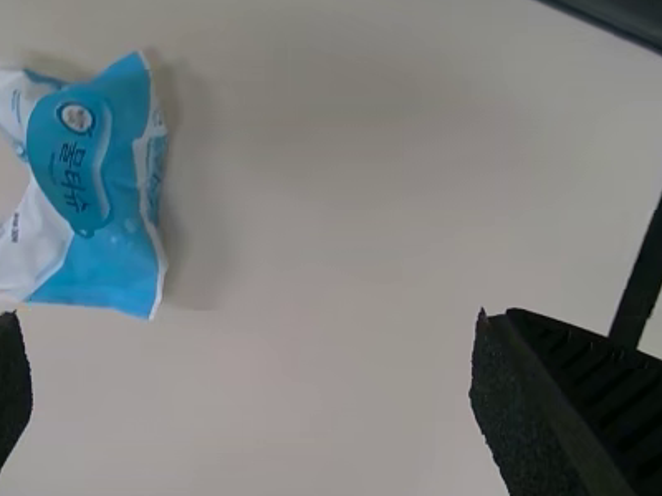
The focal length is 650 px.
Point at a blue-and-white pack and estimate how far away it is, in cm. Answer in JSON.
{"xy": [76, 243], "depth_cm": 30.7}
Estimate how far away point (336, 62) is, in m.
0.387
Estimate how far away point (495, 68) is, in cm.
39.0
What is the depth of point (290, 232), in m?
0.368
